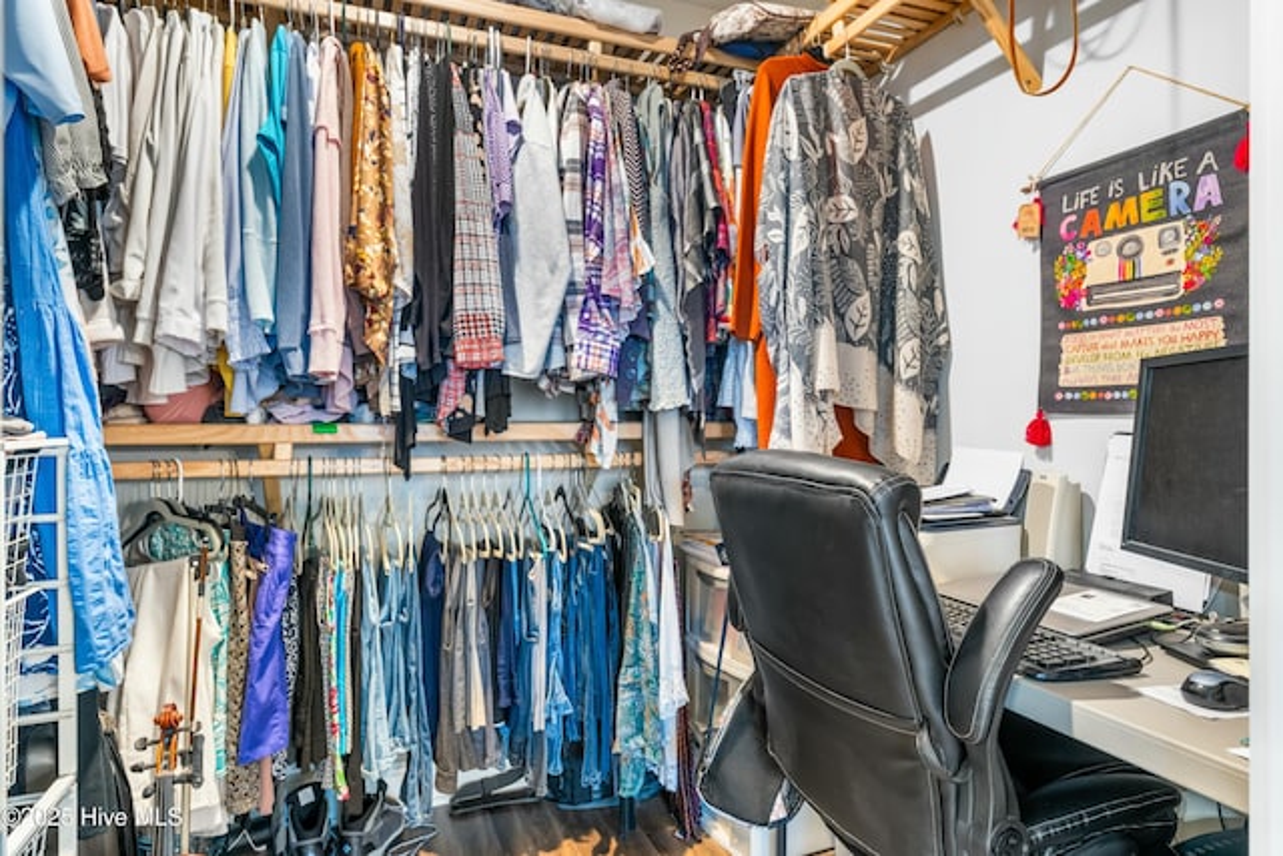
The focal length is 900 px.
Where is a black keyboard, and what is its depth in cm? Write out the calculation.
Pixel: (1051, 652)
Edges: (945, 618), (1133, 674)
Span in pixels = sqrt((1133 - 945)^2 + (674 - 618)^2) = 196 px
Actual span: about 27.7 cm
Depth = focal length * actual span / span in pixels = 900 * 27.7 / 196 = 127.2 cm
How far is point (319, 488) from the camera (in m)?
2.307
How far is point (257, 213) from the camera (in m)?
1.852
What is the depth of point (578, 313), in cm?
209.4
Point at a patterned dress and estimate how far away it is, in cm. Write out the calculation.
Pixel: (848, 273)
Edges: (828, 73), (889, 466)
Span in pixels = sqrt((889 - 828)^2 + (466 - 73)^2) = 398 px
Actual span: about 91.1 cm
Depth = focal length * actual span / span in pixels = 900 * 91.1 / 398 = 206.0 cm
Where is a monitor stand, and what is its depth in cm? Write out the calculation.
Pixel: (1207, 642)
Edges: (1159, 646), (1247, 636)
Span in pixels = sqrt((1247 - 1159)^2 + (646 - 636)^2) = 89 px
Actual span: about 13.6 cm
Depth = focal length * actual span / span in pixels = 900 * 13.6 / 89 = 137.5 cm
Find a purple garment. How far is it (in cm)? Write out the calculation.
Pixel: (594, 253)
Edges: (596, 87), (596, 373)
Span in pixels = 373 - 87 = 286 px
Actual span: about 66.8 cm
Depth = focal length * actual span / span in pixels = 900 * 66.8 / 286 = 210.2 cm
